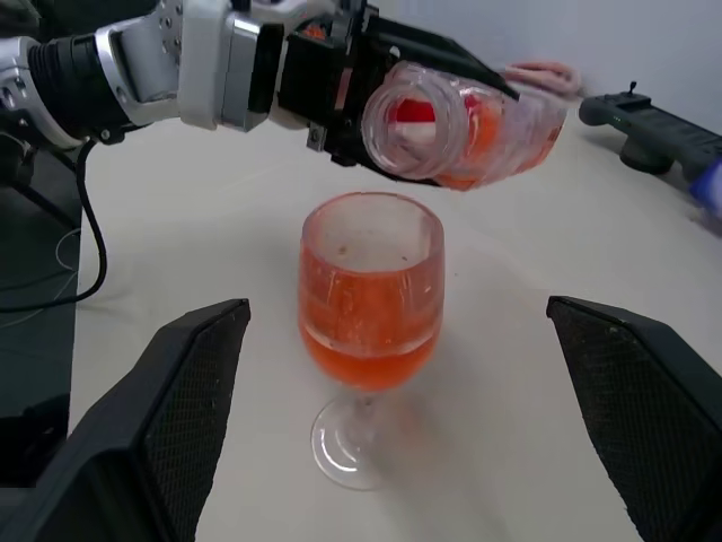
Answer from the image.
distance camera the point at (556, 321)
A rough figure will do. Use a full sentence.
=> The point at (556, 321) sits 102 millimeters from the camera.
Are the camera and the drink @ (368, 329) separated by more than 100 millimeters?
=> Yes.
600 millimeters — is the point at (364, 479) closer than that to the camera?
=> Yes.
